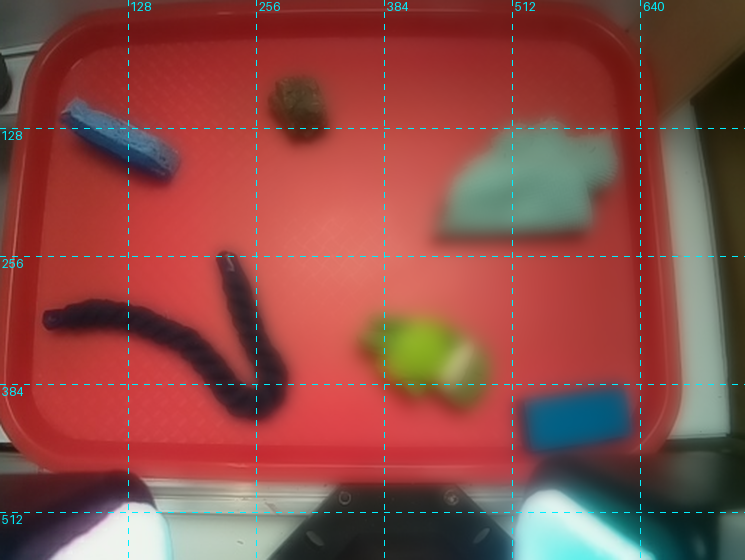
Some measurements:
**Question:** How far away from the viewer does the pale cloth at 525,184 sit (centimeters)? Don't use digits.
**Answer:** thirty centimetres

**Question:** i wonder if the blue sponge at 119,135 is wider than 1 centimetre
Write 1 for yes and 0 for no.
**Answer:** 1

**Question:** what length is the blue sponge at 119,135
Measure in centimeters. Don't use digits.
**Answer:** eight centimetres

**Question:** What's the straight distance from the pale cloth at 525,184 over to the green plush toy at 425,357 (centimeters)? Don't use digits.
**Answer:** thirteen centimetres

